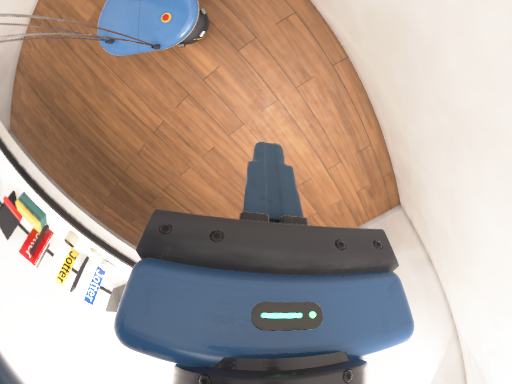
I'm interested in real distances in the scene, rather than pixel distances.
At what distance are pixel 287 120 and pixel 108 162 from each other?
1.49 meters

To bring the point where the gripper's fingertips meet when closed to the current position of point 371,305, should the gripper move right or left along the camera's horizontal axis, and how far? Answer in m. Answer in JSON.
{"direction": "right", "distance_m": 0.027}

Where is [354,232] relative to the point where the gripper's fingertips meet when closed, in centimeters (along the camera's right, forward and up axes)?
(3.0, -8.1, -4.2)

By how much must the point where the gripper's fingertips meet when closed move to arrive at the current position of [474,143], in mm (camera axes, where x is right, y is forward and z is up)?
(598, 141, 109)

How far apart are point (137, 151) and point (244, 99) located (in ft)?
2.95

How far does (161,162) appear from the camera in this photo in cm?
137.3

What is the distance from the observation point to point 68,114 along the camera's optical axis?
103.3cm

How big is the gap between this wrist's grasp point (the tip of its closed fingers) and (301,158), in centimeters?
124.3

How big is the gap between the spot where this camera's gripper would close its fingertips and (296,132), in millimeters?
1147

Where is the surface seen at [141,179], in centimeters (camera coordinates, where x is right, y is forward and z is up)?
(-96.9, 148.0, 10.6)

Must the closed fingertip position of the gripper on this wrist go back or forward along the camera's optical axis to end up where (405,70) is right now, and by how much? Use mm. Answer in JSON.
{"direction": "forward", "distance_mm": 308}

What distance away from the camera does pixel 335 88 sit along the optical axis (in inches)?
39.54

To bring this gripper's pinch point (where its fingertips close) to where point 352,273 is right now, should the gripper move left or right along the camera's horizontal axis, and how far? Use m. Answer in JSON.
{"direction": "right", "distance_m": 0.025}

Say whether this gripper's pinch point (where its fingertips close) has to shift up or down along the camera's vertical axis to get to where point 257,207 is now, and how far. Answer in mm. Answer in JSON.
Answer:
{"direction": "down", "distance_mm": 33}

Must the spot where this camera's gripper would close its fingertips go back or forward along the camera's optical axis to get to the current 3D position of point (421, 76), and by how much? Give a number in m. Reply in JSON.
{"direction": "forward", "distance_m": 0.241}

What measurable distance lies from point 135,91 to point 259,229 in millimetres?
1396

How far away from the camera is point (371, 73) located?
0.75m

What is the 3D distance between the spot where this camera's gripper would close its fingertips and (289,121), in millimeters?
1112

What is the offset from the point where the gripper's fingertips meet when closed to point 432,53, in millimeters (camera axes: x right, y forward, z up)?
(456, 124, 338)

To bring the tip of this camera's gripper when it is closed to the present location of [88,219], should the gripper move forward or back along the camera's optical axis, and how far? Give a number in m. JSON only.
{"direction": "forward", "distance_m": 0.409}
